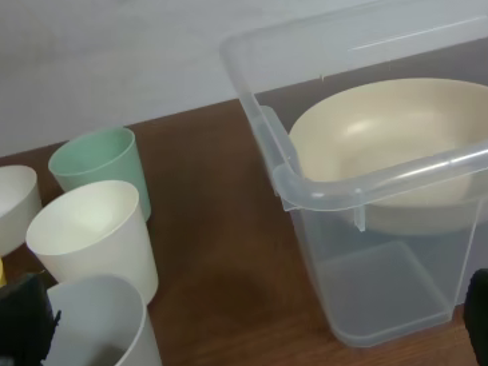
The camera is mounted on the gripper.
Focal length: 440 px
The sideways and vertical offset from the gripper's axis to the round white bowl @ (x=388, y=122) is 12.2 cm to the right and 9.9 cm down.
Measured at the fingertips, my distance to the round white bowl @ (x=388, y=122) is 35.7 cm.
